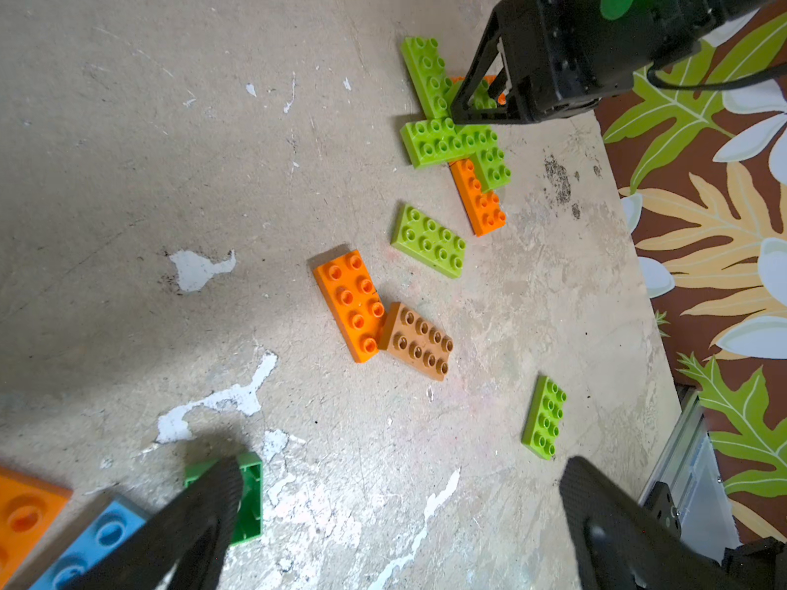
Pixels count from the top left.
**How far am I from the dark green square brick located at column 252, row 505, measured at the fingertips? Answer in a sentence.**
The distance separating the dark green square brick located at column 252, row 505 from the fingertips is 10.4 centimetres.

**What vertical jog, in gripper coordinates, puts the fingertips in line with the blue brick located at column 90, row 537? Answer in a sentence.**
The TCP, moving up or down in gripper coordinates to center on the blue brick located at column 90, row 537, needs to go 5.4 centimetres down.

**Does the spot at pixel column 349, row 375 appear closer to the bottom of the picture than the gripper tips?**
No.

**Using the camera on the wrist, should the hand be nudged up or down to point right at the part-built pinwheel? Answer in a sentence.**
The gripper, to aim squarely at the part-built pinwheel, must move in the image up.

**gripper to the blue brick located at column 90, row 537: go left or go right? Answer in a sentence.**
With respect to the fingers, the blue brick located at column 90, row 537 is located on the left.

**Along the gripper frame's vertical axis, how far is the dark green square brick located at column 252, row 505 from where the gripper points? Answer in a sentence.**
The up/down offset of the dark green square brick located at column 252, row 505 from the tool axis, in the tool frame, is 6.7 centimetres down.

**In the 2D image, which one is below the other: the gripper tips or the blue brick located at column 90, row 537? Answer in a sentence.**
The blue brick located at column 90, row 537 appears below the gripper tips in the 2D image.

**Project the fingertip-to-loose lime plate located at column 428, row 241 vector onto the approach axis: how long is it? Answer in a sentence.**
Moving straight along its axis, the tool tip reaches the level of the loose lime plate located at column 428, row 241 after 17.7 centimetres.

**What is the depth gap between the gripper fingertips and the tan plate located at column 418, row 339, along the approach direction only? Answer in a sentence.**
Along where the gripper points, the separation between its tips and the tan plate located at column 418, row 339 is 12.5 centimetres.

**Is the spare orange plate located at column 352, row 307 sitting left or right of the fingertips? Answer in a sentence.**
The side of the gripper that the spare orange plate located at column 352, row 307 is on is the left.

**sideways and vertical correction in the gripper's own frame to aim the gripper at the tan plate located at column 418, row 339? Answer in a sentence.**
The sideways and vertical offset from the gripper's axis to the tan plate located at column 418, row 339 is 0.9 centimetres right and 4.2 centimetres down.

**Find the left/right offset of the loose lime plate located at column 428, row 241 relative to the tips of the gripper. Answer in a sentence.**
Taken left-right from the claw, the loose lime plate located at column 428, row 241 is located 1.8 centimetres right.

